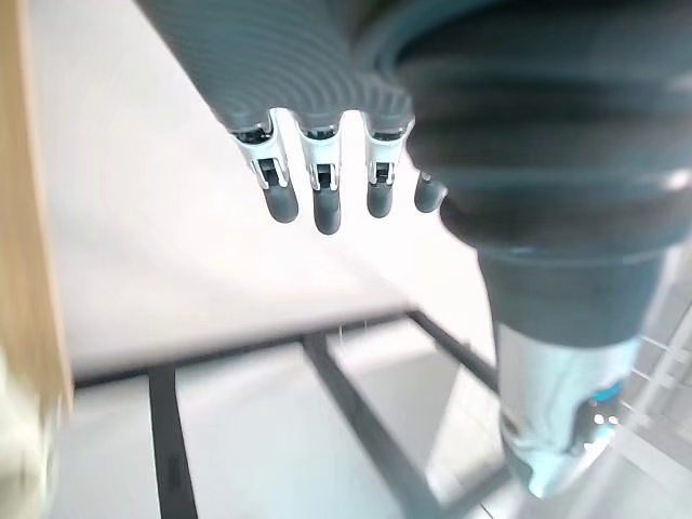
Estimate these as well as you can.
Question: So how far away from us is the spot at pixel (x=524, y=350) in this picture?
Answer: 7.3 cm

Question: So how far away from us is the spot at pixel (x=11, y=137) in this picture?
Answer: 19.0 cm

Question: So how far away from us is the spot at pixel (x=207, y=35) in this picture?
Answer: 6.3 cm

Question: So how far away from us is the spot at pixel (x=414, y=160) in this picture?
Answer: 6.9 cm

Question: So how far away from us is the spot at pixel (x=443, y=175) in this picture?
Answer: 6.2 cm

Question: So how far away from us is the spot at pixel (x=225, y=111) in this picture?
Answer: 9.1 cm

